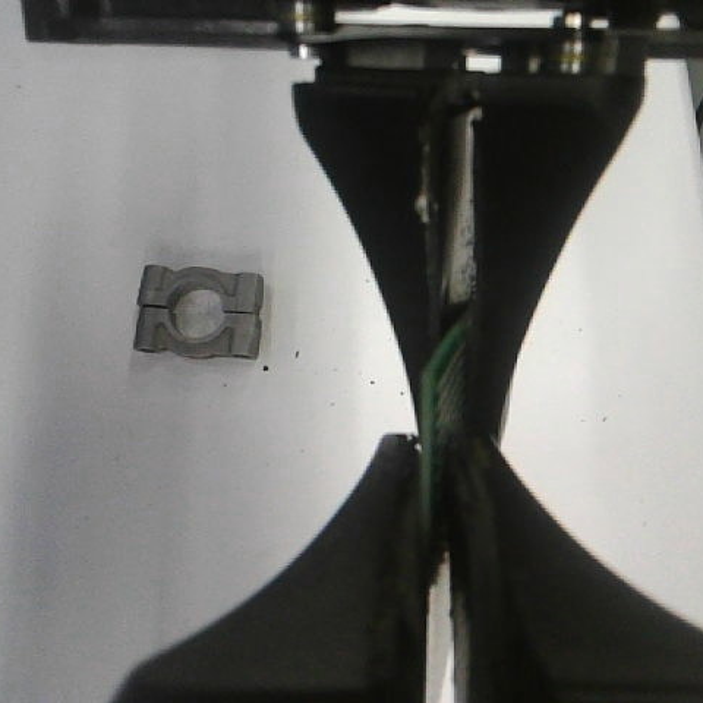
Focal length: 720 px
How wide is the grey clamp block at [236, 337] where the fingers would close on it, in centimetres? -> approx. 5.2 cm
